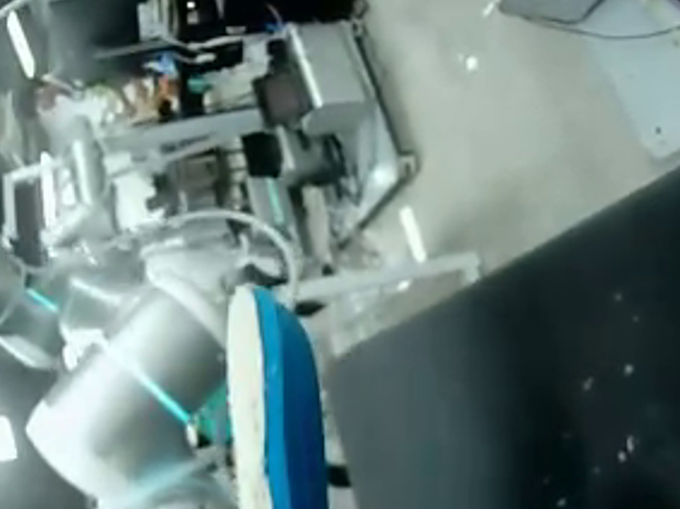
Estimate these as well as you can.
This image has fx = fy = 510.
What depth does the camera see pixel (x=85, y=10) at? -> approx. 1.69m
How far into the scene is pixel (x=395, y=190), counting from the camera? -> approx. 2.04m
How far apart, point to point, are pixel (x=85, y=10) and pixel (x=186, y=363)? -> approx. 1.94m
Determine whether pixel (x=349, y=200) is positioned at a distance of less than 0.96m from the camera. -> no
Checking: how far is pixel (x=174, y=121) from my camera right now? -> approx. 2.07m
